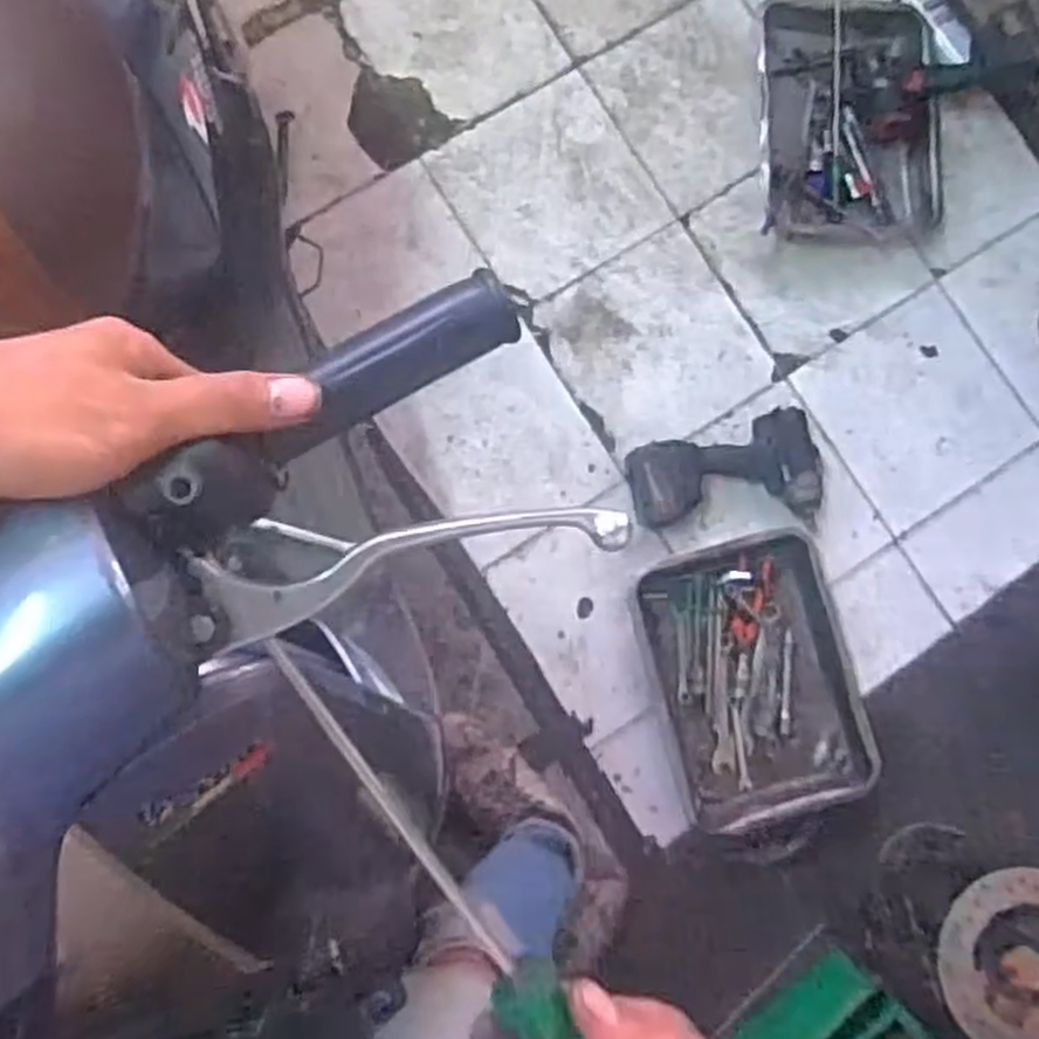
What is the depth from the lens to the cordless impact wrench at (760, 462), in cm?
137.5
